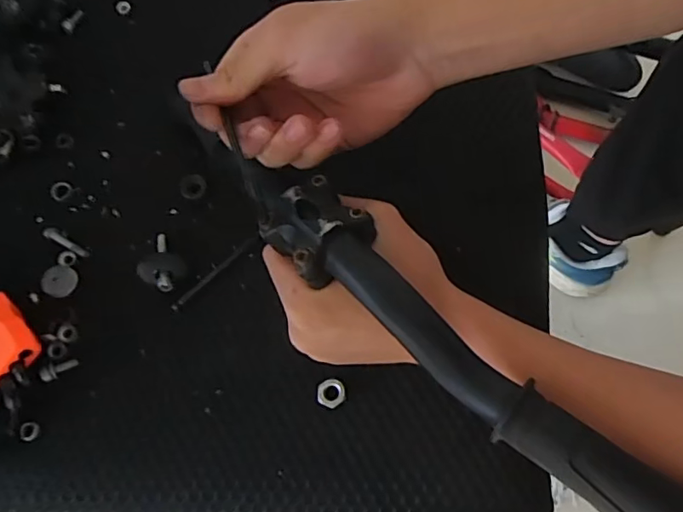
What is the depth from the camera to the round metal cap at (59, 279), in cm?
35.3
